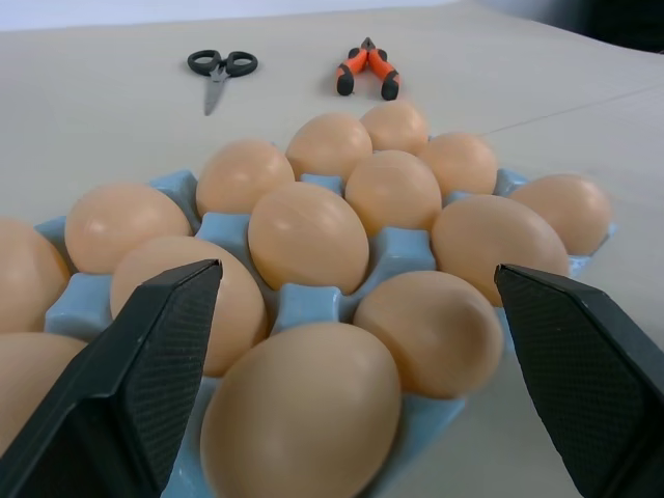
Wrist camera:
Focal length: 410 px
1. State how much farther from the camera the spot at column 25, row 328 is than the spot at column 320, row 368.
1.2 inches
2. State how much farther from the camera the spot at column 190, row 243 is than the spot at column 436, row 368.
0.8 inches
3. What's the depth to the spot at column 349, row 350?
3.9 inches
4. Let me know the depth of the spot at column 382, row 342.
4.4 inches
